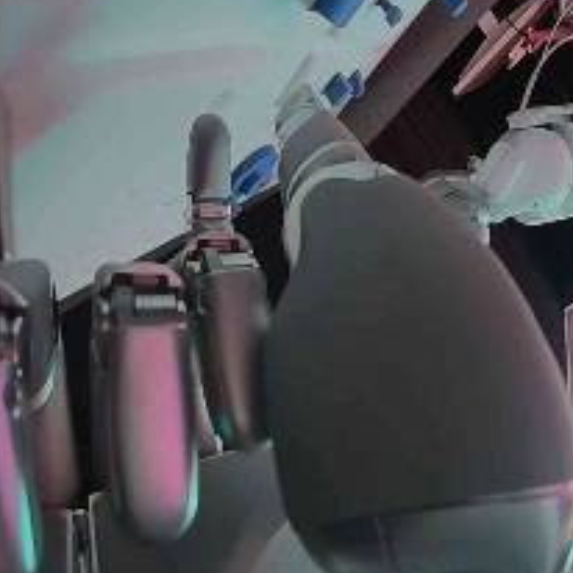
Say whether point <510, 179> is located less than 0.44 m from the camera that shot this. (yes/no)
yes
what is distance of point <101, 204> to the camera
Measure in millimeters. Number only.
223
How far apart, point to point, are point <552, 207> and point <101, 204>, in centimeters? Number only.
44.0
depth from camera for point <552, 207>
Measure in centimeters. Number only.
35.6
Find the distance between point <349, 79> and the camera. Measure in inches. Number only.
13.0
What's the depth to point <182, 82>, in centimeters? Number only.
18.1
